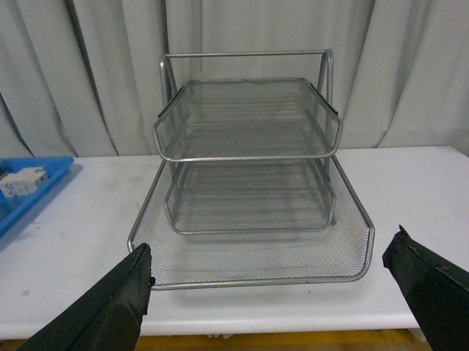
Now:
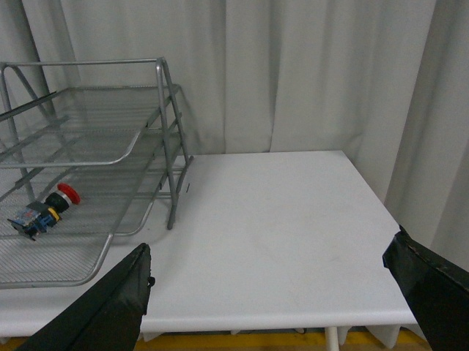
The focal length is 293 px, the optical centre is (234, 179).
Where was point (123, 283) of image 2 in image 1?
on the gripper
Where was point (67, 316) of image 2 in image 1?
on the gripper
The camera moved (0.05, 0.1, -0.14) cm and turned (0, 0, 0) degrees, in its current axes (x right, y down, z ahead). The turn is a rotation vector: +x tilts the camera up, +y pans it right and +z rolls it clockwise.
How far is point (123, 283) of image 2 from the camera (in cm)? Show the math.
In image 1: it moves with the camera, so can't triangulate
Estimated depth ≈ 7.9 cm
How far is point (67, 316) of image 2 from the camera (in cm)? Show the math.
In image 1: it moves with the camera, so can't triangulate
Estimated depth ≈ 6.8 cm
